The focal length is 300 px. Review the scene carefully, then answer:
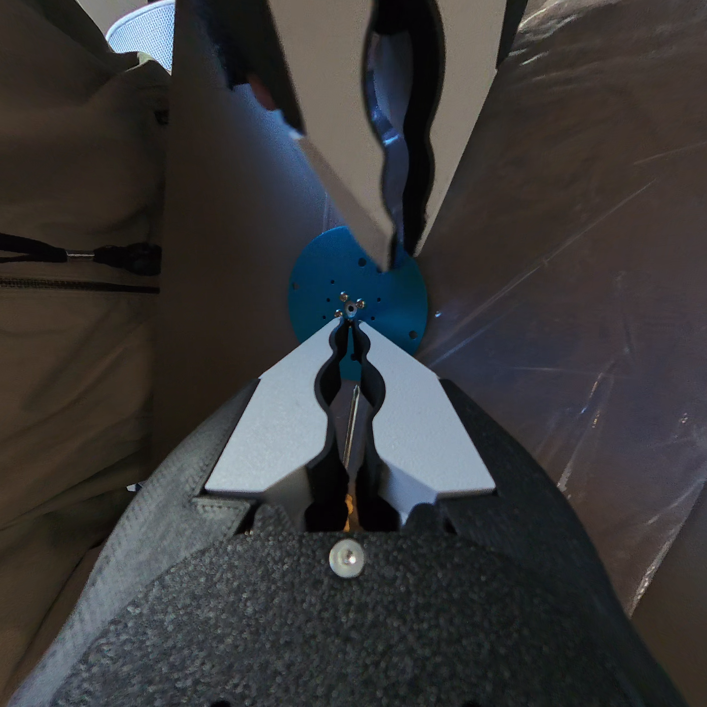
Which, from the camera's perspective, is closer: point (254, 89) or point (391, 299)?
point (254, 89)

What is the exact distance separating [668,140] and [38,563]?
16.45 inches

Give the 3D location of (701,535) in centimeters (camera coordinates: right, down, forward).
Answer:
(12.9, 6.8, 11.0)

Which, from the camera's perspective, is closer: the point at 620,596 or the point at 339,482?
the point at 620,596

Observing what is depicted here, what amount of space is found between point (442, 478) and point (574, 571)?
0.084 feet

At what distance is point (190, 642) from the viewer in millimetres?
41

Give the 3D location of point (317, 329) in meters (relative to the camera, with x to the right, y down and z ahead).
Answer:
(-0.020, -0.014, 0.167)

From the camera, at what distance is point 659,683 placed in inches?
1.59

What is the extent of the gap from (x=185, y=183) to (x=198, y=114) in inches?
1.62

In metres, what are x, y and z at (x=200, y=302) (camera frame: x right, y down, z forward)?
(-0.112, -0.037, 0.217)

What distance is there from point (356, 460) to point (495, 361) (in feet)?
0.320

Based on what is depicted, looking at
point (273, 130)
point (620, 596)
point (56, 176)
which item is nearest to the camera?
point (620, 596)

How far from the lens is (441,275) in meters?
0.136

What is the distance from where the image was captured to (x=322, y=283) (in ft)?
0.521

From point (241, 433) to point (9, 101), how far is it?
270 mm

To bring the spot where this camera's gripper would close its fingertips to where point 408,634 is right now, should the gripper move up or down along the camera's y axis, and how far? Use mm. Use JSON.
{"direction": "down", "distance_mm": 55}

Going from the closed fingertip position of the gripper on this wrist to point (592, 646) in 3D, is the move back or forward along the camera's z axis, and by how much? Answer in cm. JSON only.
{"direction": "back", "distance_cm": 11.2}

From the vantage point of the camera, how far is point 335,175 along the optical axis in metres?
0.091

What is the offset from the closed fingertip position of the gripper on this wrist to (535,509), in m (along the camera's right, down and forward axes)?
(0.038, 0.047, -0.092)

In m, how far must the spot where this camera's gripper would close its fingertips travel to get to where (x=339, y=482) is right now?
0.101

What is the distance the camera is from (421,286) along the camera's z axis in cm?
13.6

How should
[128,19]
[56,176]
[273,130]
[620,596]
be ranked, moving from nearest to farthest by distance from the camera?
[620,596], [273,130], [56,176], [128,19]

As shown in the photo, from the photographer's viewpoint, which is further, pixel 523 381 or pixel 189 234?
pixel 189 234

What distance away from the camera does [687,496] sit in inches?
4.32

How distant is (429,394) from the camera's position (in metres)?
0.090

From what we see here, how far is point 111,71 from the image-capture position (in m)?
0.225
